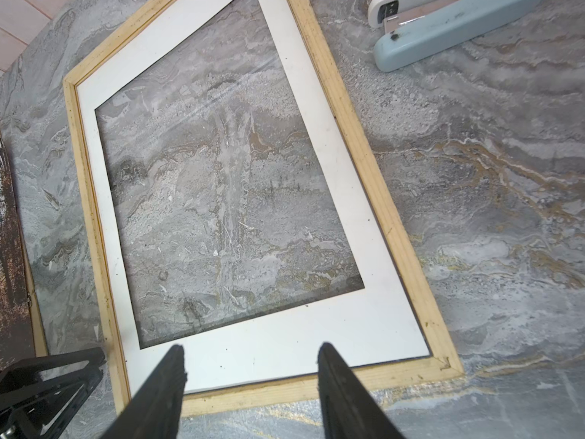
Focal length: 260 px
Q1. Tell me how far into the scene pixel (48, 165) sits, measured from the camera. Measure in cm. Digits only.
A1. 34.0

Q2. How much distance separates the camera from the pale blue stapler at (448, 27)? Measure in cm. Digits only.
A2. 19.9

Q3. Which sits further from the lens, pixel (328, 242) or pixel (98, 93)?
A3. pixel (98, 93)

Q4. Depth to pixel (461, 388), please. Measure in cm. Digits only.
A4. 21.2

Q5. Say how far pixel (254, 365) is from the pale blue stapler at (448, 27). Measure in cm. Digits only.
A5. 30.2

